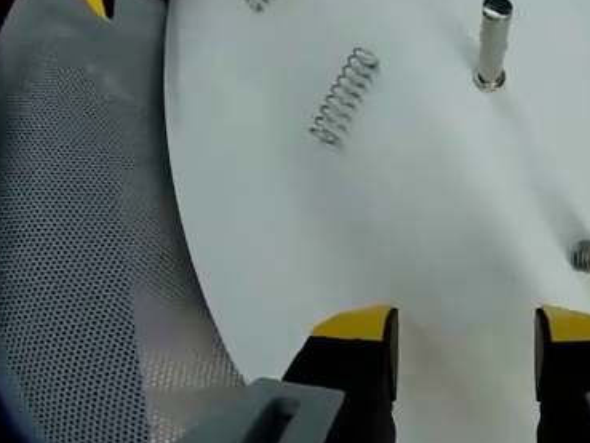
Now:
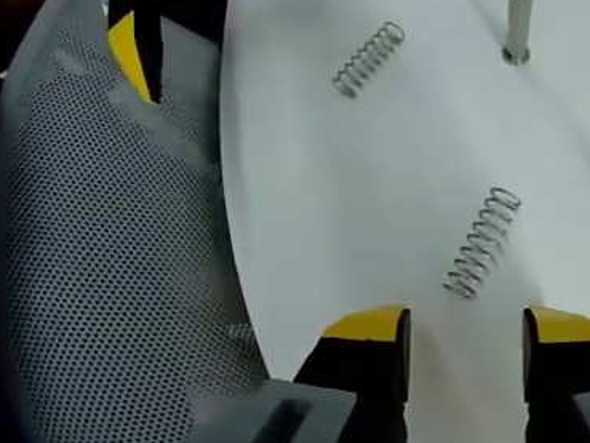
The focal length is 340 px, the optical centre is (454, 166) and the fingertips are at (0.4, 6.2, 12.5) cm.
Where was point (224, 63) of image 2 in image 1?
[168, 11]
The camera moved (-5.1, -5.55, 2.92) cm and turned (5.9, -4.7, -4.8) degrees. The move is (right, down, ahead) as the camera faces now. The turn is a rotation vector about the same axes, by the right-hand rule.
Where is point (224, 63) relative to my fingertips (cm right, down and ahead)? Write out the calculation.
Match in image 1: (168, 11)
Lens distortion: too large to triangulate
Depth by eye: about 21.9 cm
Right of the camera: about -18.5 cm
Down from the camera: about -8.3 cm
Offset = (right, down, depth) - fingertips = (-18.5, -8.3, 21.9) - (0.4, 6.2, 12.5) = (-18.9, -14.5, 9.4) cm
Between the fingers? no
